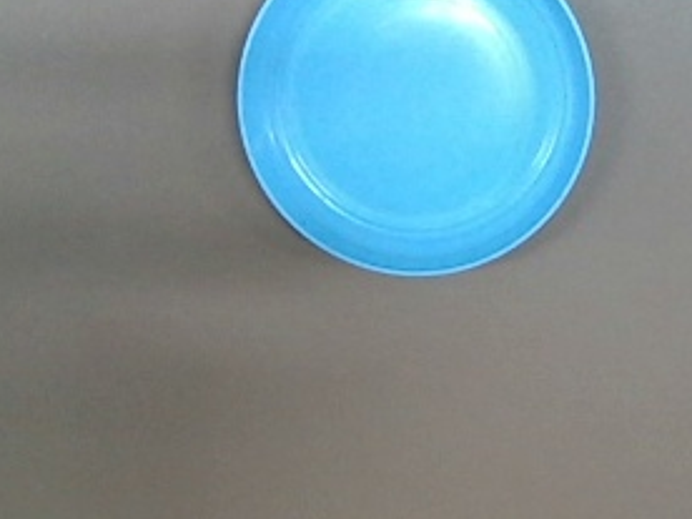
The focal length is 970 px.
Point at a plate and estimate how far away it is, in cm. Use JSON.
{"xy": [417, 68], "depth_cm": 54.4}
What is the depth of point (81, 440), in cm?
61.6
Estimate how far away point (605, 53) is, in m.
0.54
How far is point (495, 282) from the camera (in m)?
0.58
